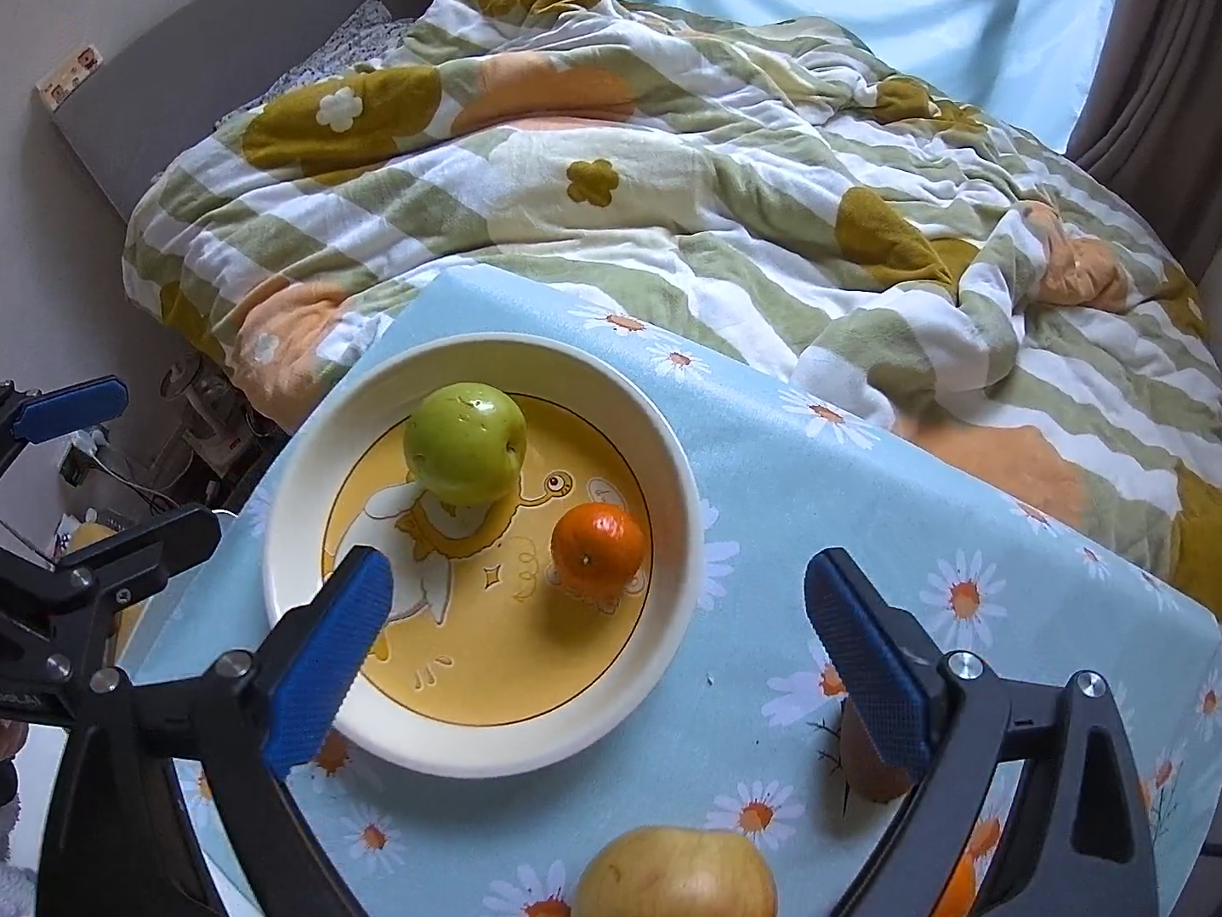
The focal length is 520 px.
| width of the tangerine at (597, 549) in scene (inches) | 1.5 |
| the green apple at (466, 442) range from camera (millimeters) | 206 |
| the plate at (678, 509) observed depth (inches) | 8.1 |
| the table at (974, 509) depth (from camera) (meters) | 0.217 |
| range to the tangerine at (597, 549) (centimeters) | 19.7 |
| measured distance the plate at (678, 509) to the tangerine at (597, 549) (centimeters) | 3.6 |
